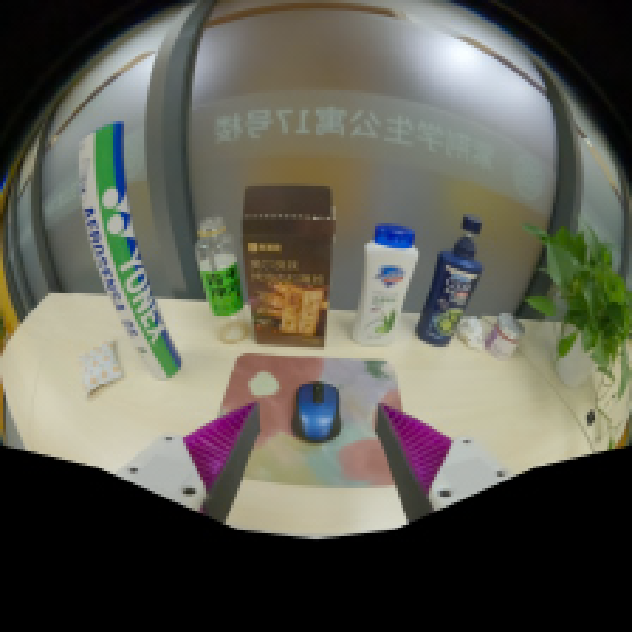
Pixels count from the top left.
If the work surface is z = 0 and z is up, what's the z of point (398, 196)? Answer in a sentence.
Measured up from the work surface, point (398, 196) is at 22.0 cm.
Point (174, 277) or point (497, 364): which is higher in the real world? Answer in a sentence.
Of point (174, 277) and point (497, 364), point (174, 277) is higher.
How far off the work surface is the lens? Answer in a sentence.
The camera is 30.5 cm above the work surface.
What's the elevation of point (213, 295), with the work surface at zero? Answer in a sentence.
Relative to the work surface, the height of point (213, 295) is 10.3 cm.
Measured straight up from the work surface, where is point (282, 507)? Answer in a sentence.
Point (282, 507) is 0.0 cm above the work surface.
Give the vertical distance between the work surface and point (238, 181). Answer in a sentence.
Relative to the work surface, the height of point (238, 181) is 23.9 cm.
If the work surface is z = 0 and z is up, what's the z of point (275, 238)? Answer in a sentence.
Relative to the work surface, the height of point (275, 238) is 19.2 cm.
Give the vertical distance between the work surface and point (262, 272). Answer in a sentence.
Measured up from the work surface, point (262, 272) is at 14.2 cm.
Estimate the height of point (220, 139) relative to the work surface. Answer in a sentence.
Measured up from the work surface, point (220, 139) is at 34.0 cm.
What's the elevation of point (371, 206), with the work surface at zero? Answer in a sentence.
Point (371, 206) is 19.0 cm above the work surface.
